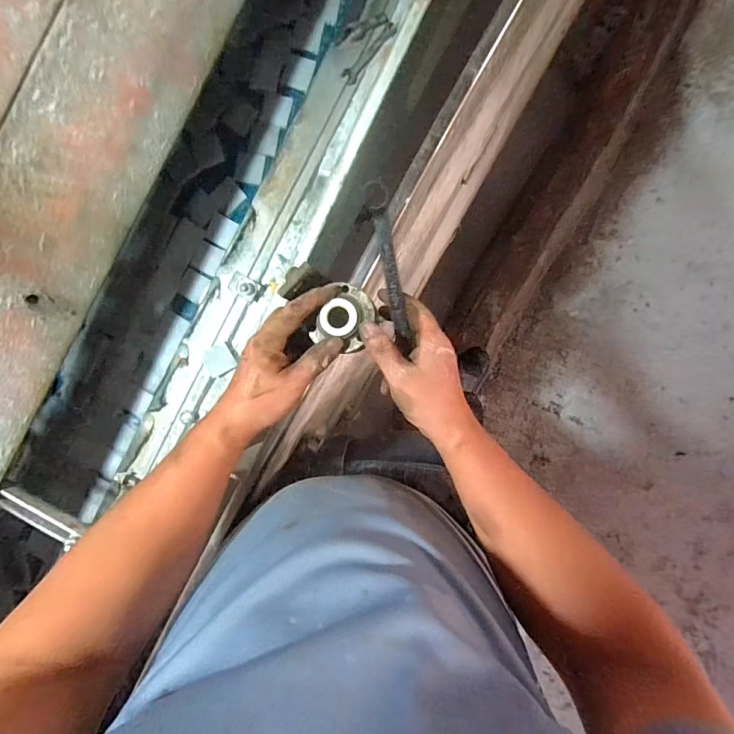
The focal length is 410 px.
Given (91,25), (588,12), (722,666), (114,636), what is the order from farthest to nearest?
(722,666)
(588,12)
(91,25)
(114,636)

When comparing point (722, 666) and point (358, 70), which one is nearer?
point (358, 70)

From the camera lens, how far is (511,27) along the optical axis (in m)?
0.405

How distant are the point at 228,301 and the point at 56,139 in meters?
0.287

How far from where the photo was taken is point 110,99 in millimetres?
441

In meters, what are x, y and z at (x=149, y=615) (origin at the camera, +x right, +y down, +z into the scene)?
(-0.158, 0.181, 0.295)

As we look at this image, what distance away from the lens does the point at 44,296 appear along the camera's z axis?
0.474 m

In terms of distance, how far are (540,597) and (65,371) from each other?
2.388 ft

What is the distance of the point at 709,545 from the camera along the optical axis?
3.778ft

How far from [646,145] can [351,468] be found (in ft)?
3.795

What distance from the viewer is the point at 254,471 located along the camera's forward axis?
44.6 centimetres

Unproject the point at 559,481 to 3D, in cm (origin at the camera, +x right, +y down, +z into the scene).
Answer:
(56.7, 33.6, 120.0)

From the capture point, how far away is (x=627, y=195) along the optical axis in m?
1.092

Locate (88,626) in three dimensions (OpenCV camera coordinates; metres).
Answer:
(-0.183, 0.170, 0.266)

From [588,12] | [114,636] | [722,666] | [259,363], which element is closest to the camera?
[114,636]

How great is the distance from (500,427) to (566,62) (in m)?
0.948

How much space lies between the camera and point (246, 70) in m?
0.605

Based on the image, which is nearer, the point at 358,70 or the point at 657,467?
the point at 358,70

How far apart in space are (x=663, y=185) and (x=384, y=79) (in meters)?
0.986

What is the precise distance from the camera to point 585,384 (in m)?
1.190

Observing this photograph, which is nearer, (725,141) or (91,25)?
(91,25)

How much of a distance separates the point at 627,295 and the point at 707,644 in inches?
39.89

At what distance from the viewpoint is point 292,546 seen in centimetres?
29.1
